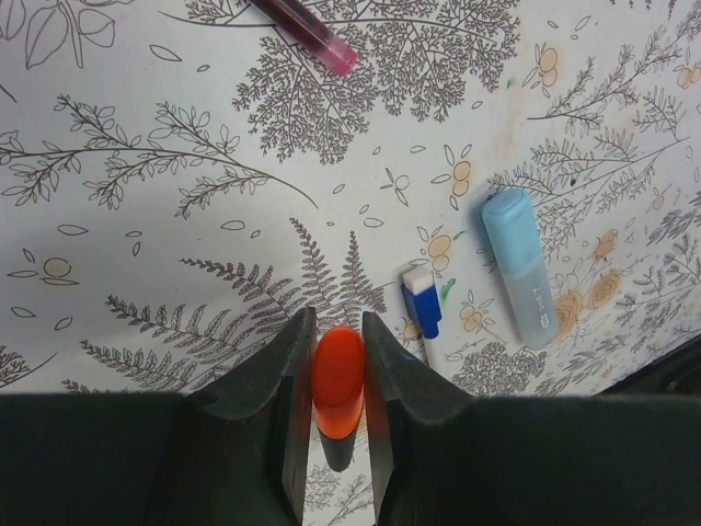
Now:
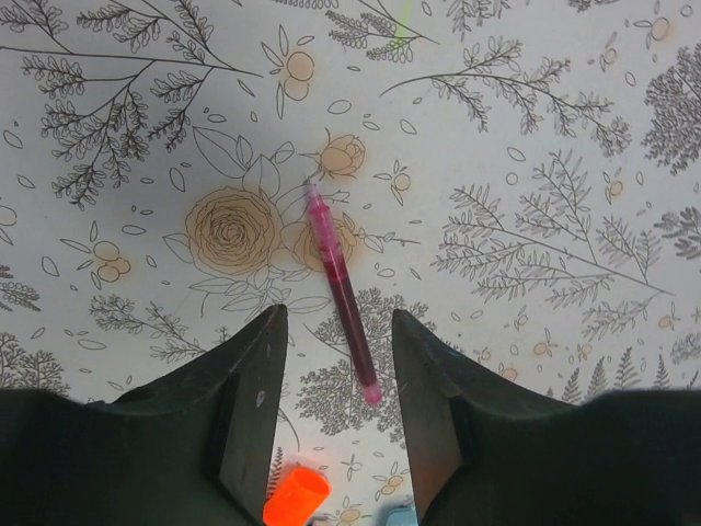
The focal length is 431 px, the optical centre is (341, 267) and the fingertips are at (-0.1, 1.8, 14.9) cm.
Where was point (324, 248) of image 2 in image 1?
out of view
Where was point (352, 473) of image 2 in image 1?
[404, 195]
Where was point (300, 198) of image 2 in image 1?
out of view
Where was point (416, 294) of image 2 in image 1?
out of view
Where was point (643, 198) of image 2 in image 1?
out of view
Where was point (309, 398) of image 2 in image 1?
[271, 129]
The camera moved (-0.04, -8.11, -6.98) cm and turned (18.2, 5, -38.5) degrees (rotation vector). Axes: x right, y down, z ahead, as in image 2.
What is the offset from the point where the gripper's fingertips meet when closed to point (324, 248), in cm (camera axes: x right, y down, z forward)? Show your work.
Match in image 1: out of view, so can't triangulate
Depth by eye ≈ 18.8 cm
Right of the camera = (x − centre x) × depth / focal length = (324 − 341) × 18.8 / 431 = -0.7 cm
Down from the camera = (y − centre y) × depth / focal length = (248 − 267) × 18.8 / 431 = -0.8 cm
Offset = (right, down, depth) − fingertips = (-0.7, -0.8, 18.8) − (-0.1, 1.8, 14.9) = (-0.6, -2.6, 3.9) cm
Would the fingertips close on that exact spot? no
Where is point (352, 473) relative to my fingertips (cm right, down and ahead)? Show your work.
Match in image 1: (404, 195)
Lens distortion: small
Without the rotation = (404, 195) rotated by (-18.2, -5, 38.5) degrees = (355, 366)
Parallax in y = 366 − 473 = -107 px
Pixels from centre = 366 − 267 = 99 px
Depth = (focal length × move down − pixels from centre × move ahead) / parallax = (431 × (-8.11) − 99 × (-6.98)) / (-107) = (-3495.41 − (-691.02)) / (-107) = -2804.39 / (-107) = 26.2 cm
Right of the camera = (x − centre x) × depth / focal length = (352 − 341) × 26.2 / 431 = 0.7 cm
Down from the camera = (y − centre y) × depth / focal length = (473 − 267) × 26.2 / 431 = 12.5 cm
Offset = (right, down, depth) − fingertips = (0.7, 12.5, 26.2) − (-0.1, 1.8, 14.9) = (0.8, 10.7, 11.3) cm
Would the fingertips close on that exact spot? no
